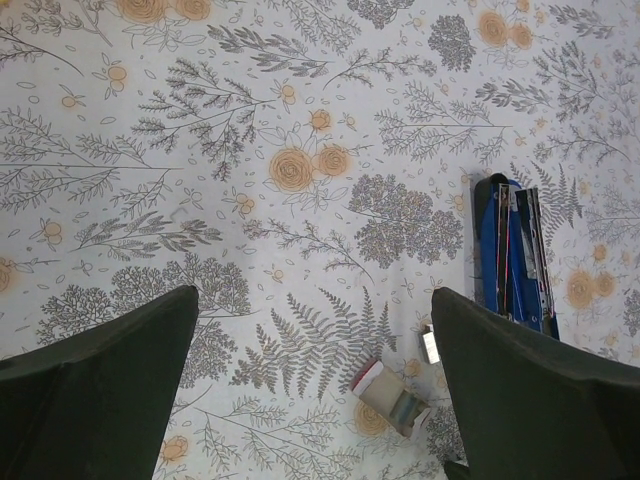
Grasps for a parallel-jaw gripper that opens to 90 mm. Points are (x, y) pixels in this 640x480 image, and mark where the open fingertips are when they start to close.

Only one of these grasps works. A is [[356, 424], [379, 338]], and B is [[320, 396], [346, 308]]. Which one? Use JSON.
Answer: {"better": "A", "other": "misses"}

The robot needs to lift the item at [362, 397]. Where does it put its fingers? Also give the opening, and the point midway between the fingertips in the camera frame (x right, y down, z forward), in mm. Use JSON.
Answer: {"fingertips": [[343, 399], [387, 357]], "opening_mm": 56, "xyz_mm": [40, 122, 357]}

